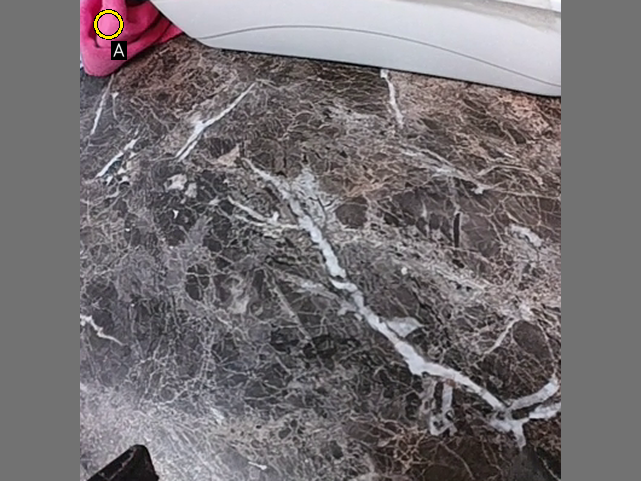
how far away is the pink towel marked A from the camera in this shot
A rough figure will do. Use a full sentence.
Along the camera's viewing axis, the pink towel marked A is 25 centimetres out.

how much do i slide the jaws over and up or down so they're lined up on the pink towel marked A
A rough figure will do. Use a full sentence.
For a straight-on approach to the pink towel marked A, shift the end effector 18 centimetres to the left and 15 centimetres up.

